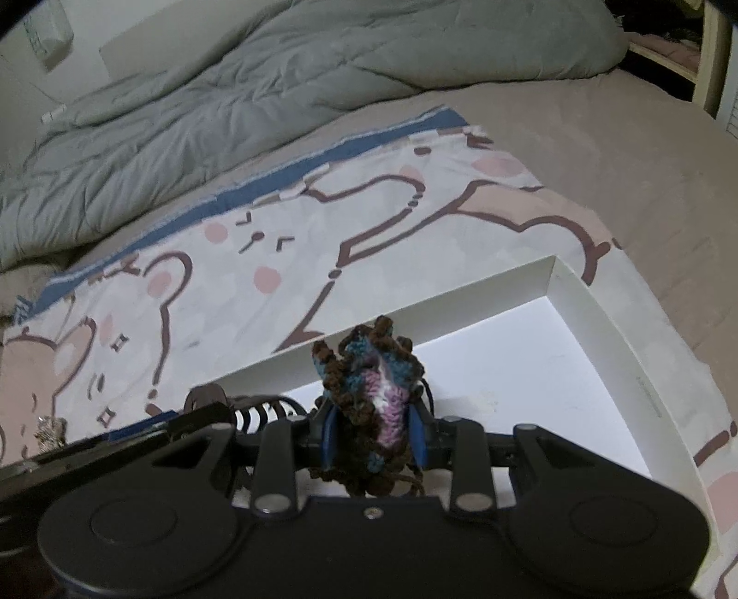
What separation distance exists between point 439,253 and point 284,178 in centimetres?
28.0

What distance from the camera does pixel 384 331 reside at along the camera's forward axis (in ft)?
0.44

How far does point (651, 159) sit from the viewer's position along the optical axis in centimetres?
37.2

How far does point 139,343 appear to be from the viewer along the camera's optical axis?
1.100ft

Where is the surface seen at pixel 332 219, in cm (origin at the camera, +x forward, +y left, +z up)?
(38.2, 5.0, 11.6)

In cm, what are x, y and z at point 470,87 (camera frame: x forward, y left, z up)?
(56.1, -19.0, 47.2)

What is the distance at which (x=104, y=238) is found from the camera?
21.39 inches

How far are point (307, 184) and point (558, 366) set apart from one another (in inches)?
14.65

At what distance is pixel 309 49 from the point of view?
1.684 ft

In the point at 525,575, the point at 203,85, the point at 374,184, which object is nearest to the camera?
the point at 525,575

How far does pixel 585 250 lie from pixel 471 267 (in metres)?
0.11

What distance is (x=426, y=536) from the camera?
0.157ft

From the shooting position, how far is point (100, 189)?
1.580 feet

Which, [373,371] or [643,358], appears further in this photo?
[643,358]

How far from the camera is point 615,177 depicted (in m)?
0.36

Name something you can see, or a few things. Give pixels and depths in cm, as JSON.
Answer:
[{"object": "white box", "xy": [595, 303], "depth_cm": 21.1}, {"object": "crocheted scrunchie", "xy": [369, 396], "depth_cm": 12.3}]

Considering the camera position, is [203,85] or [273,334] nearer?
[273,334]

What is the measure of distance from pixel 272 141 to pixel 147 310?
1.221 feet
